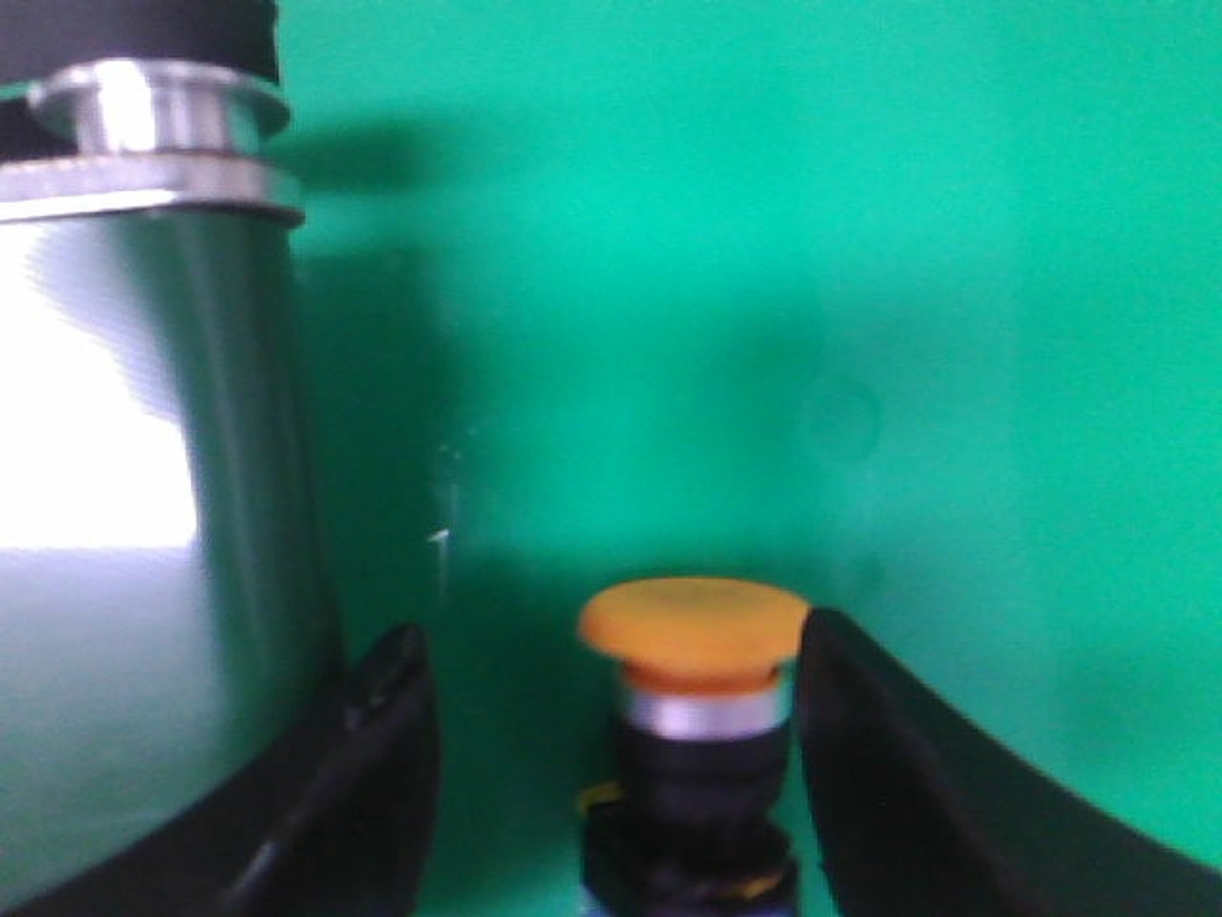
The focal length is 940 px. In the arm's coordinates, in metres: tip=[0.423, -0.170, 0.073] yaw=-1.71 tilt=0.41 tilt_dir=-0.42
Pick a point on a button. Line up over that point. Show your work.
Button: at (690, 660)
Spot straight below the gripper: (615, 669)
Error right in the image ≈ 0.010 m
Error up in the image ≈ 0.002 m
Image right, in the arm's axes = (cos(yaw), sin(yaw)) = (cos(-1.71), sin(-1.71)) = (-0.139, -0.990)
Image up, in the arm's axes = (-sin(yaw), cos(yaw)) = (0.990, -0.139)
Move = error right × image right + error up × image up = 0.010 × (-0.139, -0.990) + 0.002 × (0.990, -0.139) = (0.001, -0.010) m
Goal = tip + move = (0.423, -0.170) + (0.001, -0.010) = (0.424, -0.180) m
Length of the move = √(0.001² + (-0.010)²) = 0.010 m
Lined up already (within 0.02 m)? 0.010 < 0.02, so yes
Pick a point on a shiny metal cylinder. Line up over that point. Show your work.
Shiny metal cylinder: at (132, 480)
Spot straight below the gripper: (615, 669)
Error right in the image ≈ -0.056 m
Error up in the image ≈ 0.029 m
Image right, in the arm's axes = (cos(yaw), sin(yaw)) = (cos(-1.71), sin(-1.71)) = (-0.139, -0.990)
Image up, in the arm's axes = (-sin(yaw), cos(yaw)) = (0.990, -0.139)
Move = error right × image right + error up × image up = -0.056 × (-0.139, -0.990) + 0.029 × (0.990, -0.139) = (0.036, 0.051) m
Goal = tip + move = (0.423, -0.170) + (0.036, 0.051) = (0.459, -0.119) m
Length of the move = √(0.036² + 0.051²) = 0.062 m
Lined up already (within 0.02 m)? 0.062 ≥ 0.02, so no
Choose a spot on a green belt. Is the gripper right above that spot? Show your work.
Green belt: at (766, 289)
Spot straight below the gripper: (615, 669)
Error right in the image ≈ 0.030 m
Error up in the image ≈ 0.059 m
Image right, in the arm's axes = (cos(yaw), sin(yaw)) = (cos(-1.71), sin(-1.71)) = (-0.139, -0.990)
Image up, in the arm's axes = (-sin(yaw), cos(yaw)) = (0.990, -0.139)
Move = error right × image right + error up × image up = 0.030 × (-0.139, -0.990) + 0.059 × (0.990, -0.139) = (0.054, -0.038) m
Goal = tip + move = (0.423, -0.170) + (0.054, -0.038) = (0.477, -0.208) m
Length of the move = √(0.054² + (-0.038)²) = 0.066 m
Lined up (within 0.02 m)? 0.066 ≥ 0.02, so no
